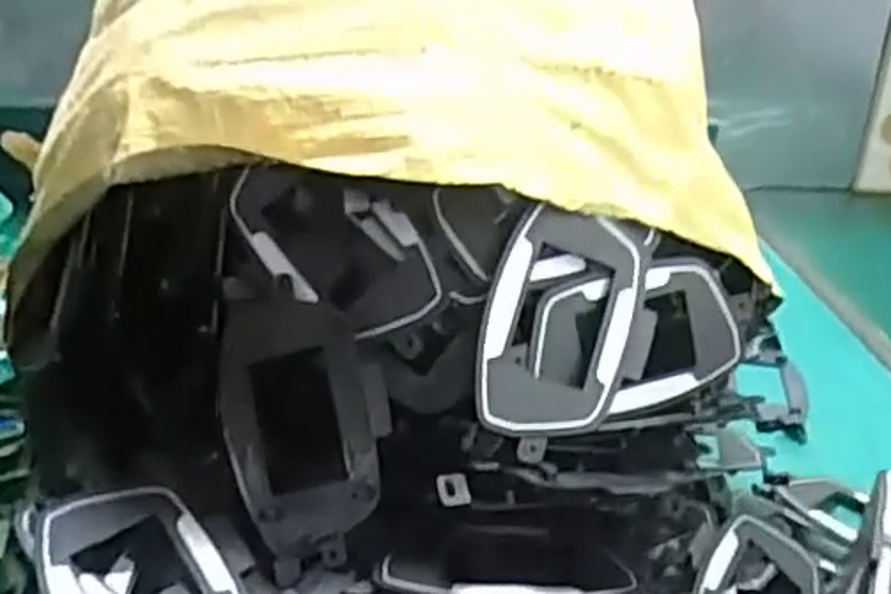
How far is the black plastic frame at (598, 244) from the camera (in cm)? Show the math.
Opposite edges: (584, 215), (531, 436)
Actual span ≈ 9.2 cm
Span in the image = √((584 − 531)² + (436 − 215)²) = 227 px
Focal length ≈ 1000 px
Depth = focal length × actual span ÷ span in the image = 1000 × 9.2 ÷ 227 = 40.5 cm
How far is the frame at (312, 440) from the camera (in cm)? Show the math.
Opposite edges: (226, 280), (291, 584)
Actual span ≈ 12.4 cm
Span in the image = √((291 − 226)² + (584 − 280)²) = 311 px
Depth = focal length × actual span ÷ span in the image = 1000 × 12.4 ÷ 311 = 39.9 cm
